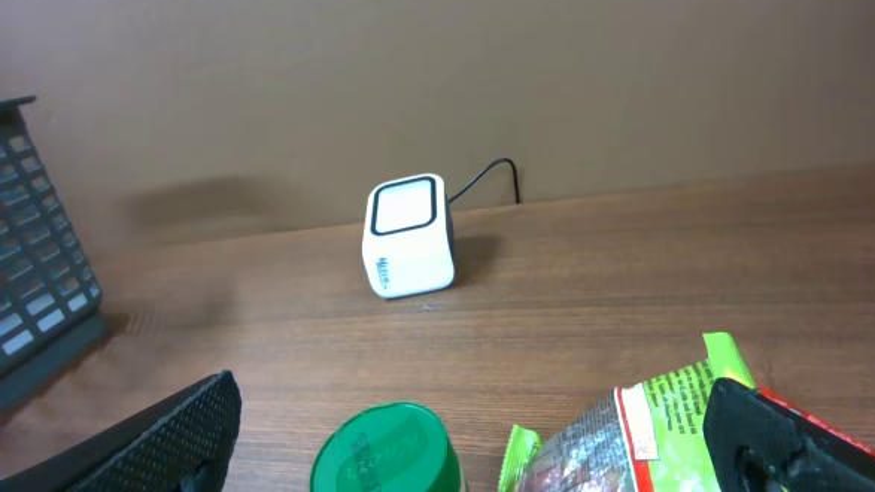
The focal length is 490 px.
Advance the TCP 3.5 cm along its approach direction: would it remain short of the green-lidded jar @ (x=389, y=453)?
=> yep
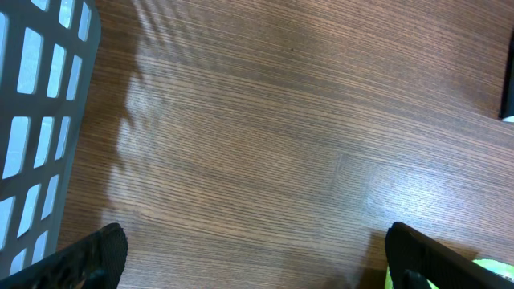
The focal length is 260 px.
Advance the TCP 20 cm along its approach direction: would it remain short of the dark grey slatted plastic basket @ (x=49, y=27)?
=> nope
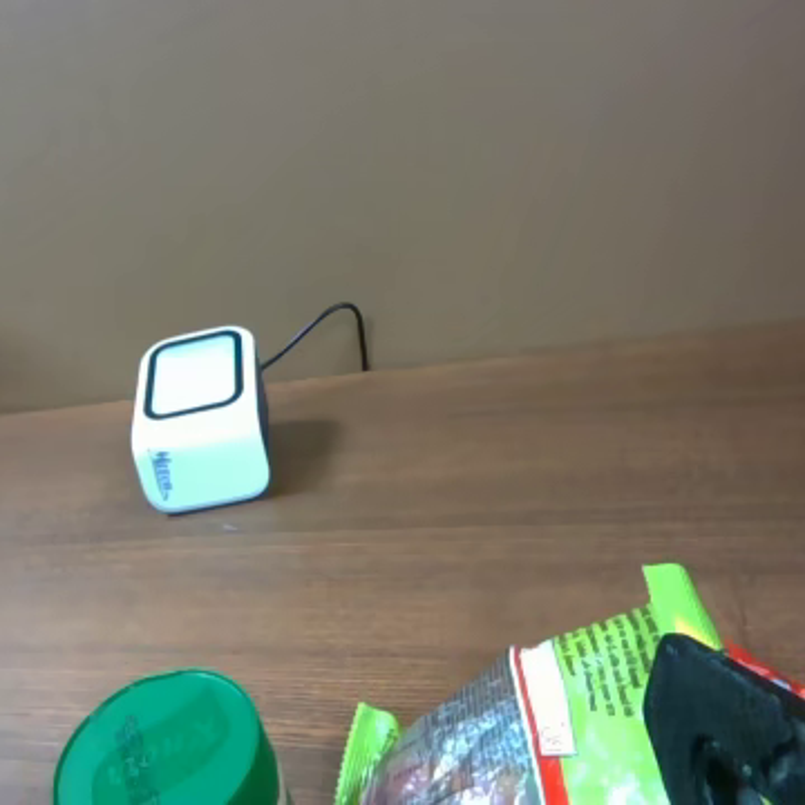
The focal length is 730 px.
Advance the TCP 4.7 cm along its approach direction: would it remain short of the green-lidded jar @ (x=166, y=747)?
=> yep
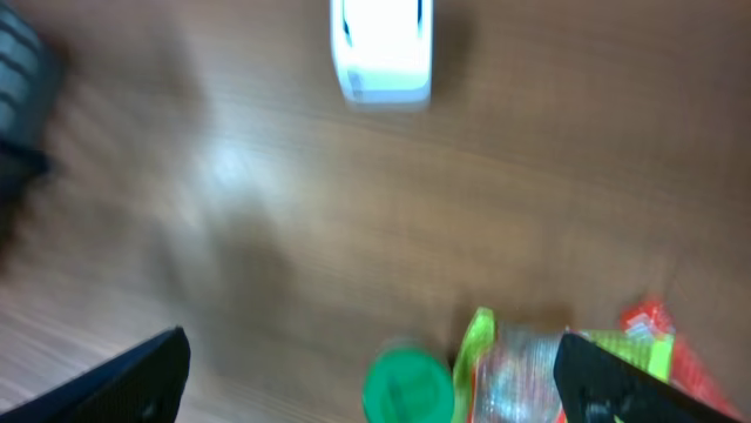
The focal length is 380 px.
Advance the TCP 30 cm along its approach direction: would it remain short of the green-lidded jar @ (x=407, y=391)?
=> nope
